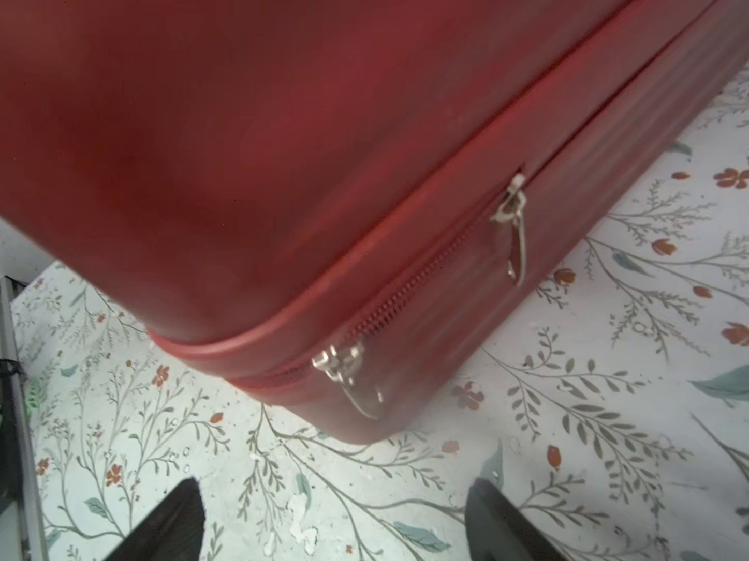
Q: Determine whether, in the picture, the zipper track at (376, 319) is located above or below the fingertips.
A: above
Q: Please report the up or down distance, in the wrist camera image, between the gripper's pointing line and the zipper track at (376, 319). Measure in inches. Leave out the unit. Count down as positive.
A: -1.5
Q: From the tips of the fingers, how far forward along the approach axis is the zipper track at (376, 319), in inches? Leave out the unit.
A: 1.1
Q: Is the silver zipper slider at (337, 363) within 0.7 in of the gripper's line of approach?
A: nope
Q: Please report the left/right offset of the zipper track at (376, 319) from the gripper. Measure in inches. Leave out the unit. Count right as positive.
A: 0.4
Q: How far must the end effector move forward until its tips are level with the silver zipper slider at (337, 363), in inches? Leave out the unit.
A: 0.7
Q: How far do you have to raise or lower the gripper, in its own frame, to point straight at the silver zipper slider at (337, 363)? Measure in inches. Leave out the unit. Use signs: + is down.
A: -1.2
